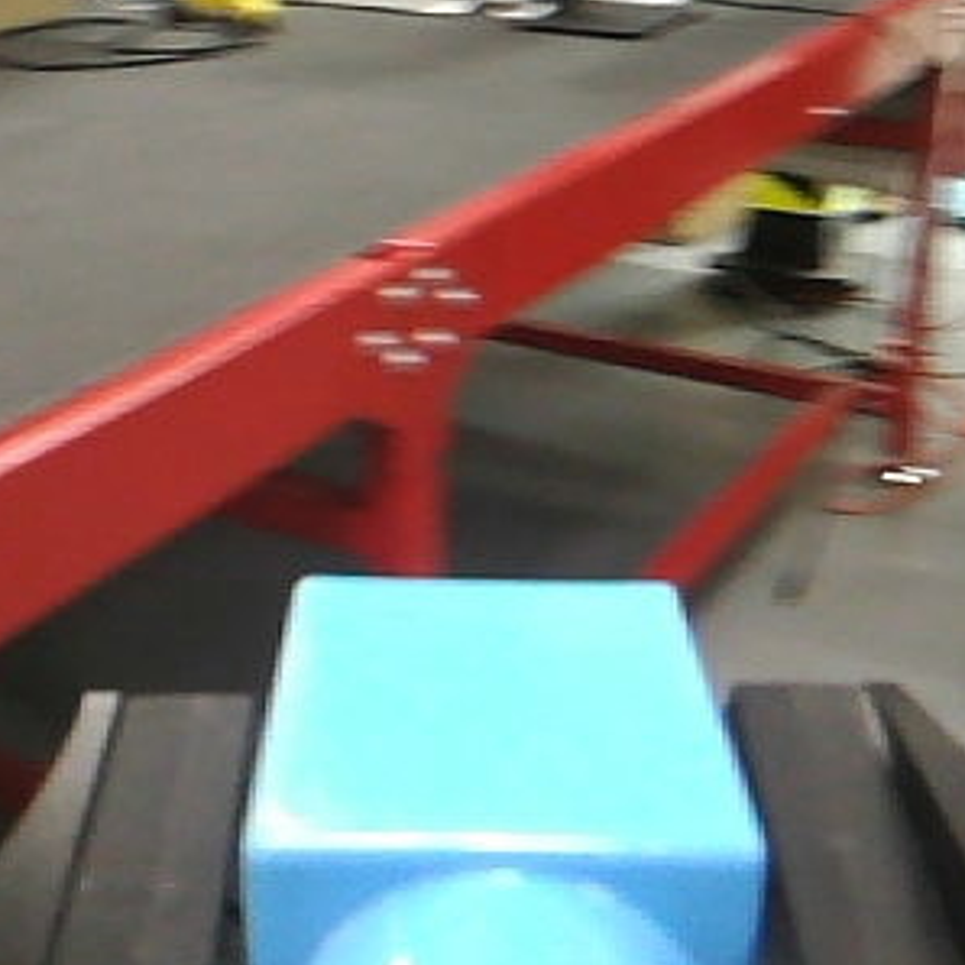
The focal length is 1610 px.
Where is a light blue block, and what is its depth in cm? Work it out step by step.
Location: (503, 853)
Edge pixels: (244, 888), (759, 888)
Size in the image = 759 - 244 = 515 px
True size ≈ 2.9 cm
Depth = focal length · true size / size in the image = 1610 · 2.9 / 515 = 9.1 cm
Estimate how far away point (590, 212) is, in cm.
136.8
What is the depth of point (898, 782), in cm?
10.2
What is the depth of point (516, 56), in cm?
180.1
